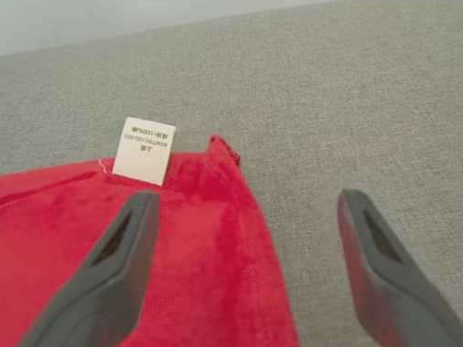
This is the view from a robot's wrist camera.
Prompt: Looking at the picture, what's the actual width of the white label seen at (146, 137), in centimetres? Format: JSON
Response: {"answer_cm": 2.5}

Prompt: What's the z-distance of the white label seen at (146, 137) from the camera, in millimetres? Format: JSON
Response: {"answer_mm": 226}

